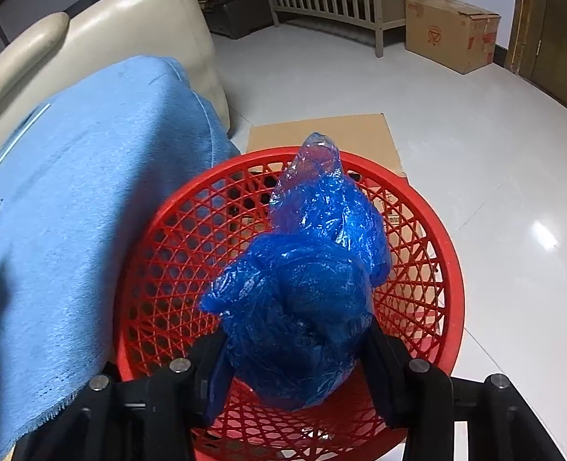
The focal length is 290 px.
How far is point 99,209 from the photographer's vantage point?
0.182m

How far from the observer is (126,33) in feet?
1.820

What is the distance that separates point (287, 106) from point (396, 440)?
1380mm

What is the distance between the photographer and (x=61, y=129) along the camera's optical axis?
0.335 m

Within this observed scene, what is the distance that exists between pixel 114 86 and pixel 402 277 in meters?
0.481

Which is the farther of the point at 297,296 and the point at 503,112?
the point at 503,112

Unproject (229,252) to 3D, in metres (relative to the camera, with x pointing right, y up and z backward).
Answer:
(-0.056, -0.022, -0.288)

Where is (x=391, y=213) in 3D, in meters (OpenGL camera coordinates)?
(0.087, 0.014, -0.217)

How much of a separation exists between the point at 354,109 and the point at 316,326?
1274 millimetres

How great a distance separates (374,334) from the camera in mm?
92

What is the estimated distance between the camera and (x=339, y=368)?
91mm

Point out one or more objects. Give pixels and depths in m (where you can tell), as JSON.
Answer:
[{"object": "wadded blue plastic bag", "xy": [305, 279], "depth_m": 0.092}, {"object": "red mesh basket", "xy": [444, 233]}]

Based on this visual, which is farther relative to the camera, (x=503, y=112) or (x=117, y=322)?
(x=503, y=112)

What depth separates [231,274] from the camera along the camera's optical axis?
0.322 feet

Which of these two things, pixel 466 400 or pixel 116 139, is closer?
pixel 466 400

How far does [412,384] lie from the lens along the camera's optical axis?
6.6 centimetres

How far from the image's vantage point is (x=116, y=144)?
0.229 meters

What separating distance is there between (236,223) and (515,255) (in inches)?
33.81
